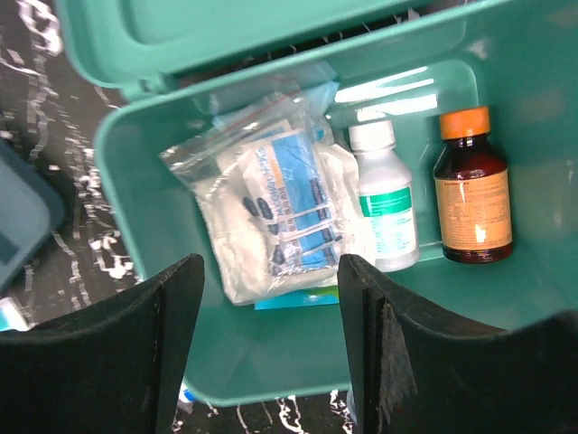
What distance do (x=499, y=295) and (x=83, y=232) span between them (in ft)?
1.079

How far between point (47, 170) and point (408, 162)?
0.297 meters

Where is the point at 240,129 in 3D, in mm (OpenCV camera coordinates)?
(-29, -54, 212)

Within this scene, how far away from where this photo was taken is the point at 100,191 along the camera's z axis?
30.0cm

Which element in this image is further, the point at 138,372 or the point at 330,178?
the point at 330,178

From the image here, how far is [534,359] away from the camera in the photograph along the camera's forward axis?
1.58 inches

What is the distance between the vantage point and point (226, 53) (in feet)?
0.479

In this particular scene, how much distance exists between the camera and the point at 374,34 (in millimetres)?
132

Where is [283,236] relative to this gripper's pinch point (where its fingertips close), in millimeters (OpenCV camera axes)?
(4, -7, 67)

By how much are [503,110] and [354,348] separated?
0.613 feet

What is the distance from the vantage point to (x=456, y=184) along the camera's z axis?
223 millimetres

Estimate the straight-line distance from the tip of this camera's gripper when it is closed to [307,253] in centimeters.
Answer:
7.1

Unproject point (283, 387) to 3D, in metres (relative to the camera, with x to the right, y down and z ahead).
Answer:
(-0.003, 0.088, 0.186)

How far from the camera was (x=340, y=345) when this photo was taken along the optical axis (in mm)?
213

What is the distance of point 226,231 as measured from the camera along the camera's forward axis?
0.230 metres

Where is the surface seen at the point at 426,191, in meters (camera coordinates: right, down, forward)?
(0.102, -0.022, 0.264)

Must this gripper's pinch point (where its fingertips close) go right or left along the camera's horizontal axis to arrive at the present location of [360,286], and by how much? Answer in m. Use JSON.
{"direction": "right", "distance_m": 0.030}

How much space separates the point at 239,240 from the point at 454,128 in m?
0.153

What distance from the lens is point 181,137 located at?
0.737 ft

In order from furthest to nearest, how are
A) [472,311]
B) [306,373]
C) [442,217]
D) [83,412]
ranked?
[442,217], [472,311], [306,373], [83,412]

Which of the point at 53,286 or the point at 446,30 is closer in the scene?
the point at 446,30

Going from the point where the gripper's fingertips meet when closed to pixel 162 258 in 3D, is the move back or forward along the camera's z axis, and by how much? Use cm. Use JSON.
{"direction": "forward", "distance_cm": 4.1}

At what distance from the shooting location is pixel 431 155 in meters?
0.258

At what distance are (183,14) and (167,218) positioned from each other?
10.8 centimetres

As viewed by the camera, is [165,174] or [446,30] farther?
[165,174]

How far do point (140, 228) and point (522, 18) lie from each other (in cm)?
20.1

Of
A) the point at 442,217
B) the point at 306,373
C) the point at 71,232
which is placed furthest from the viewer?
the point at 71,232
